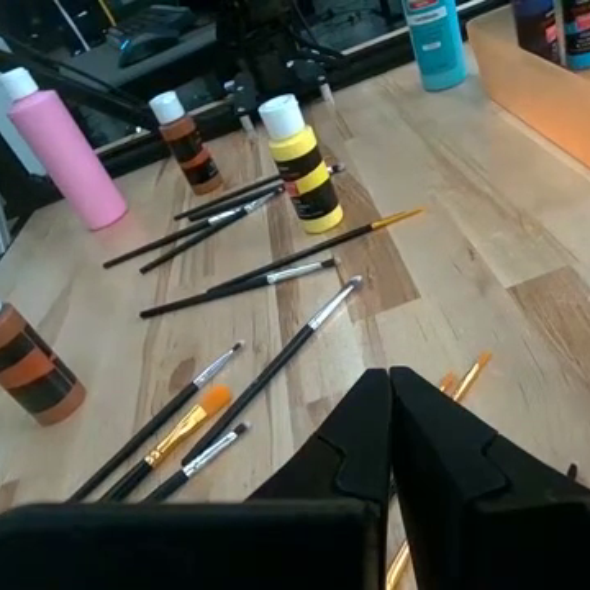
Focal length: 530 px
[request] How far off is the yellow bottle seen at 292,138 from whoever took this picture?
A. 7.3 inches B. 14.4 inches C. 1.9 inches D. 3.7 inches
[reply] B
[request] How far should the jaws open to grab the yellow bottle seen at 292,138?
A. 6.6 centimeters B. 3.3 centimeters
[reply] B
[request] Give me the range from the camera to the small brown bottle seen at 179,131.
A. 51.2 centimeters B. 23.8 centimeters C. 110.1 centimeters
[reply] A
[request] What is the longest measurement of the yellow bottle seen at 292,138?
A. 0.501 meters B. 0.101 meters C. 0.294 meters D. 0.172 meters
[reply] B
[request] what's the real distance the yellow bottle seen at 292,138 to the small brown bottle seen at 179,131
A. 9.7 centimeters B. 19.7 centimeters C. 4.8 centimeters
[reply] B
